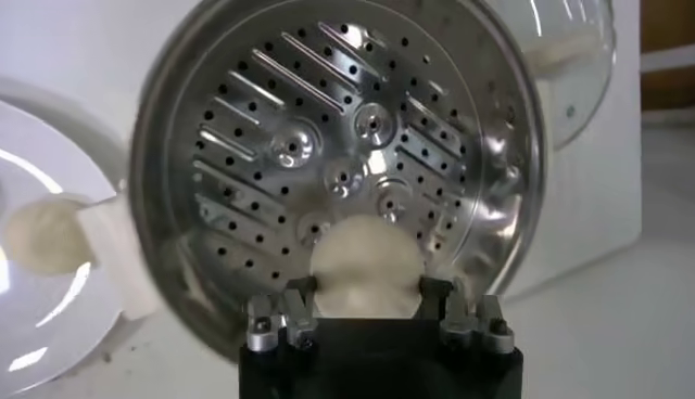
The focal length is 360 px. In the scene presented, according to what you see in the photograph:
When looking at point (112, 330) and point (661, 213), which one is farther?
point (661, 213)

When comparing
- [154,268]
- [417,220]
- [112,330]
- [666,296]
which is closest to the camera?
[154,268]

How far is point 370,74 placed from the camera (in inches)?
11.57

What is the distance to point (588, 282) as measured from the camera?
576 mm

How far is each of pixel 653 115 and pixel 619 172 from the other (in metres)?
0.855

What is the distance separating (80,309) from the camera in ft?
1.252

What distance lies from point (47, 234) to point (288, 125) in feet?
0.969

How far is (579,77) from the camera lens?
0.528 meters

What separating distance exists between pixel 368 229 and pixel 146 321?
1.104ft

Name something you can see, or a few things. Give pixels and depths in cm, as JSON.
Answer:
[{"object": "baozi", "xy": [366, 265], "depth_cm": 22.9}, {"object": "perforated tray", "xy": [337, 174], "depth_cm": 29.8}]

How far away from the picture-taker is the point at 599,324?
1.597 feet

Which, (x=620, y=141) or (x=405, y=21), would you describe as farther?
(x=620, y=141)

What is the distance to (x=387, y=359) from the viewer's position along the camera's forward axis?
5.35 inches

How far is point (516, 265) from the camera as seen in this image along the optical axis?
28.0 cm

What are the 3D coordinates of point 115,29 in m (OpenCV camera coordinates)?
(-0.239, -0.174, 0.357)

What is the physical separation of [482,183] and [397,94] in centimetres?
11.8

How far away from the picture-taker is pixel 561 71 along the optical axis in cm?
51.4

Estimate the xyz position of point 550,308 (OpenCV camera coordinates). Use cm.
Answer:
(30.5, 16.5, 54.3)
